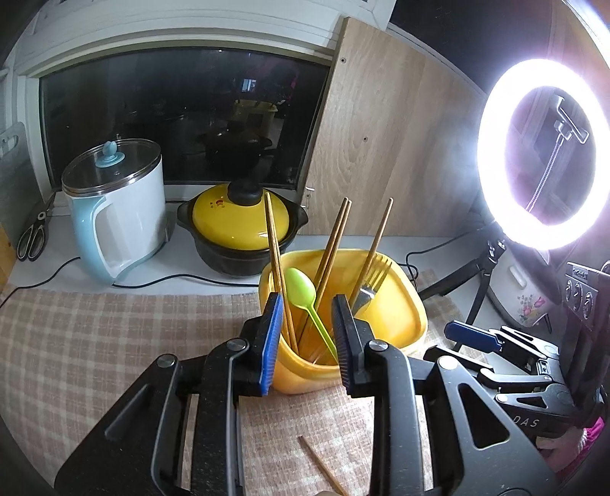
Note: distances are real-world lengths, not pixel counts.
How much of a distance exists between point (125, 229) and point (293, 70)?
0.375m

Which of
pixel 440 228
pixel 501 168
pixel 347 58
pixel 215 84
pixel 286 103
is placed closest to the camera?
pixel 501 168

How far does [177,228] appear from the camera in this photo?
376 millimetres

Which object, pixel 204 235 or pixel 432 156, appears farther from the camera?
pixel 432 156

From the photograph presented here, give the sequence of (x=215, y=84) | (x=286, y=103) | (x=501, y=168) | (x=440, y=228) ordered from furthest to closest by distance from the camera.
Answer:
(x=440, y=228) > (x=286, y=103) > (x=215, y=84) > (x=501, y=168)

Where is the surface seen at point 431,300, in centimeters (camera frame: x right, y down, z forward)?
(24.8, 11.7, 40.7)

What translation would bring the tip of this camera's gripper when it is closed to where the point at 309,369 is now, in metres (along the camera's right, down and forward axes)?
(0.002, 0.047, 0.004)

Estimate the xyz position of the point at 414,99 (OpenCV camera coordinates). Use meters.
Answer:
(0.200, -0.261, 0.342)

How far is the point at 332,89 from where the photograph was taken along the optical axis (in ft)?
0.995

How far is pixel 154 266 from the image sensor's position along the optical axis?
0.305m

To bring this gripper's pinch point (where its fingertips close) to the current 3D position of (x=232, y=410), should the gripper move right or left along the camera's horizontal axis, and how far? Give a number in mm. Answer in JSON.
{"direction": "left", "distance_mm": 19}

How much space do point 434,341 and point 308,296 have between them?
0.935 feet

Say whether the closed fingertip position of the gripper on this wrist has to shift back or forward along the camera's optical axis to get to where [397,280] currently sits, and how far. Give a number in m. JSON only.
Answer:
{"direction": "forward", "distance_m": 0.096}

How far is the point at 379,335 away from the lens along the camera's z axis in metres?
0.224

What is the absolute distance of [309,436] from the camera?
0.195 meters

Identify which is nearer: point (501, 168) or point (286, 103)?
point (501, 168)

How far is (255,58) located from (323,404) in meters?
0.525

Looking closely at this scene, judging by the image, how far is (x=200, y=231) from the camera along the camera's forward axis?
28.6cm

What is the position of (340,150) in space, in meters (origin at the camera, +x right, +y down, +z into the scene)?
(0.058, -0.153, 0.371)

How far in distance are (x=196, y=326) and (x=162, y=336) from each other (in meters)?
0.048

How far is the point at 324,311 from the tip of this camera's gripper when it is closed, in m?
0.139

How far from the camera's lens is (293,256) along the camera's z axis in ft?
0.669

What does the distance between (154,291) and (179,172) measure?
0.263 m

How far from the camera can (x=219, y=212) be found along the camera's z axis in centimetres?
29.1

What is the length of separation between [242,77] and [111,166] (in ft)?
0.862

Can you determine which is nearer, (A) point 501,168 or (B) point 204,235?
(A) point 501,168

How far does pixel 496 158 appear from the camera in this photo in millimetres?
189
